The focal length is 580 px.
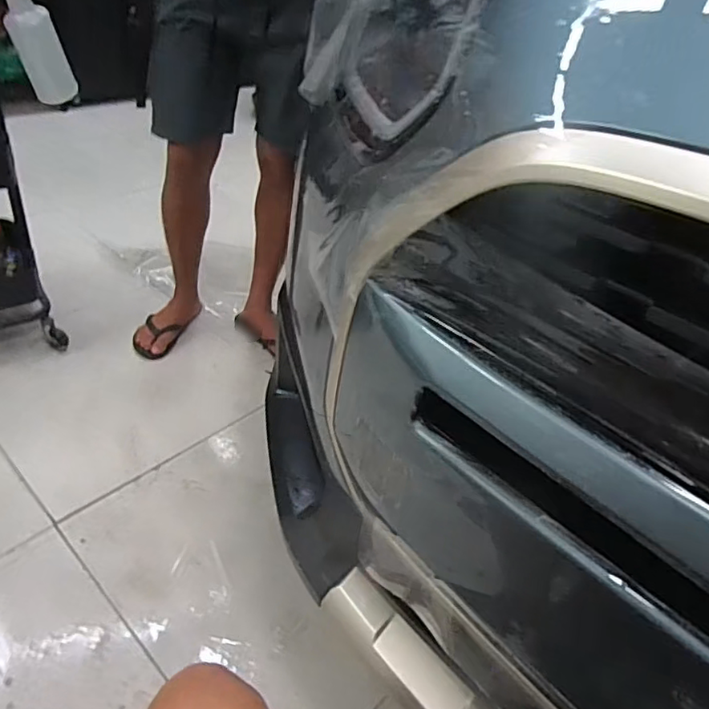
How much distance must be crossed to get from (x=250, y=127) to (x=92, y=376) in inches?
28.55

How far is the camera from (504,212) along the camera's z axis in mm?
401

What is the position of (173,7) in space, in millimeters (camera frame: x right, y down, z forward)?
(-350, -666, 1072)

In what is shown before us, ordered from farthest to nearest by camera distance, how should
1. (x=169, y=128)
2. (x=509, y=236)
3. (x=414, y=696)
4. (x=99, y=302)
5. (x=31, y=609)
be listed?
(x=99, y=302) > (x=169, y=128) > (x=31, y=609) > (x=414, y=696) > (x=509, y=236)

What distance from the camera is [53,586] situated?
1.081 metres

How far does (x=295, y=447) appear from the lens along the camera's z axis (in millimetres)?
807

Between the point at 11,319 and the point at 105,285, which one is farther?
the point at 105,285

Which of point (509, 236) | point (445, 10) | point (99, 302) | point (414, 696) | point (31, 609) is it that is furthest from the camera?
point (99, 302)

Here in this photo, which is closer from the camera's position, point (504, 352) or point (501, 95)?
point (504, 352)

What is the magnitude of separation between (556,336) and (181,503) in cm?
95.5

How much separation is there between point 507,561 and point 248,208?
1032 mm

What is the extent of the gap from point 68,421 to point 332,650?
0.779 metres

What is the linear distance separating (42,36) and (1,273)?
60.8 centimetres

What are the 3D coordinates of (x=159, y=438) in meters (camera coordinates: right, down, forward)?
(-0.442, 0.188, 1.253)

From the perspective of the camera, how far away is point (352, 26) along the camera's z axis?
68.3 cm

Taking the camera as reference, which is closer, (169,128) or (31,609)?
(31,609)

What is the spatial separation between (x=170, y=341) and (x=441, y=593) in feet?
3.765

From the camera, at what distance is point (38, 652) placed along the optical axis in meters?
0.874

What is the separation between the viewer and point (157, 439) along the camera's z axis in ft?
4.105

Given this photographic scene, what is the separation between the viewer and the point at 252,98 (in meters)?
1.260

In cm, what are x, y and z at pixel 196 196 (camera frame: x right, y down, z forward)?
(-38.6, -38.3, 136.2)

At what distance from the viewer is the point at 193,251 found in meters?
1.488

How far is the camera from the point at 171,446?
1.245m
